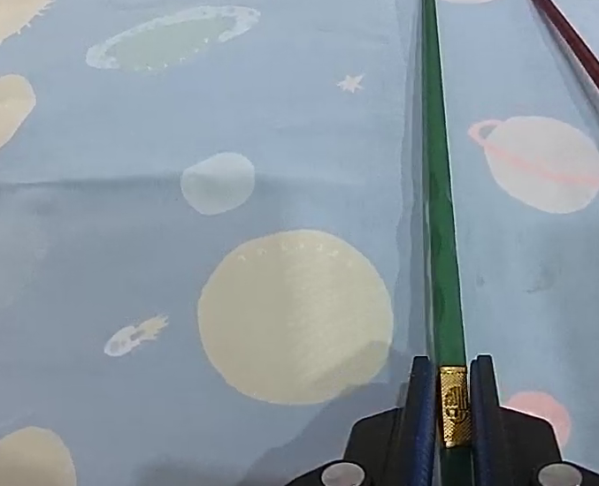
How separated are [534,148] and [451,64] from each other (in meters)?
0.048

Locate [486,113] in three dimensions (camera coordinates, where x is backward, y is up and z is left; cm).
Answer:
(-17.7, 4.6, -6.4)

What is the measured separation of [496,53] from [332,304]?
12.1cm

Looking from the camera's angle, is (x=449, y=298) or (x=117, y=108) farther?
(x=117, y=108)

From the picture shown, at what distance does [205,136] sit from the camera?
185 millimetres

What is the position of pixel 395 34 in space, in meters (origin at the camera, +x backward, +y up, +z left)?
(-0.203, 0.083, -0.035)

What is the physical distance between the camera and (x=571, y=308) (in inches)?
5.47

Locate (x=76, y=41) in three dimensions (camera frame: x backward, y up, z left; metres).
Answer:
(-0.224, 0.088, 0.108)

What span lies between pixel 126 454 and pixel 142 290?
0.158 feet

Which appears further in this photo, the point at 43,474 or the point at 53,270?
the point at 53,270

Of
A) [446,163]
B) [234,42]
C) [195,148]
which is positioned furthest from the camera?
[234,42]

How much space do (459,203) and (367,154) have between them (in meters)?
0.034

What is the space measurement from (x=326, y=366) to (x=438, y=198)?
5.8cm

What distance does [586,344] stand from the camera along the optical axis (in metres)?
0.133

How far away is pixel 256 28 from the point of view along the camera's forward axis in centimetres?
21.1

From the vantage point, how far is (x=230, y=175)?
0.175 metres

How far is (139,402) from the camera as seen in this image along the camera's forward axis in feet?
0.465

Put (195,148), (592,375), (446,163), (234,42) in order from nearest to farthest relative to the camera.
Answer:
1. (592,375)
2. (446,163)
3. (195,148)
4. (234,42)

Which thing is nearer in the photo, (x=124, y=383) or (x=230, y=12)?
(x=124, y=383)

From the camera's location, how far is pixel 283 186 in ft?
0.562

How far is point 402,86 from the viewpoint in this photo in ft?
0.616

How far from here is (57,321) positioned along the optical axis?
6.18 inches

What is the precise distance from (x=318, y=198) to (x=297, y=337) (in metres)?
0.045
